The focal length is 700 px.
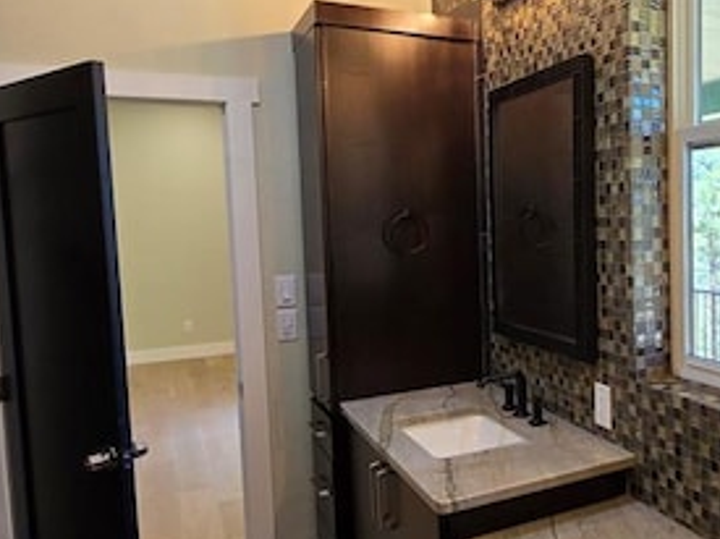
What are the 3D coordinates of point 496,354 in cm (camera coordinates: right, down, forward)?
(56, 34, 272)

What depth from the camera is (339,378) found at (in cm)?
266

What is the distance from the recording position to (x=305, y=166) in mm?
2904

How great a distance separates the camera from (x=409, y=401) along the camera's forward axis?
2601 millimetres

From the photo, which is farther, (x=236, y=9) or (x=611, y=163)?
(x=236, y=9)

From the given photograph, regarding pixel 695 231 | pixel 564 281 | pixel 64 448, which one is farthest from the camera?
pixel 64 448

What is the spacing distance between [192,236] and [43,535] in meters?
5.49

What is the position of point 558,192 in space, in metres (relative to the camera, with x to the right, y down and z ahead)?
(0.63, -0.24, 2.09)

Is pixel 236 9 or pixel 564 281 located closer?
pixel 564 281

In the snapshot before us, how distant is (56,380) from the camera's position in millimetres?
2559

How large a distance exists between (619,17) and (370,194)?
1.16 metres

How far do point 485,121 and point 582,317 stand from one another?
39.8 inches

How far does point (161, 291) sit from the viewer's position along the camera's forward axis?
8.06 m

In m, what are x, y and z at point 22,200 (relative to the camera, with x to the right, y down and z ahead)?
(-1.03, -0.23, 2.61)

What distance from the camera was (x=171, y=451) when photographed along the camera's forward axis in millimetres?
5257

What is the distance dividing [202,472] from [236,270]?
7.45ft

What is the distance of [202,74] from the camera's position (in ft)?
9.59

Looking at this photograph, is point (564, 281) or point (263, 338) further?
point (263, 338)

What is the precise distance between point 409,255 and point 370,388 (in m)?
0.52

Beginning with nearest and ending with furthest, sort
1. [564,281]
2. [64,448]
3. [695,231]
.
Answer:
[695,231] → [564,281] → [64,448]

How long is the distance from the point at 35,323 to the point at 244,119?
1018 mm

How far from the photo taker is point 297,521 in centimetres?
310

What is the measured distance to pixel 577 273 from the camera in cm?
200
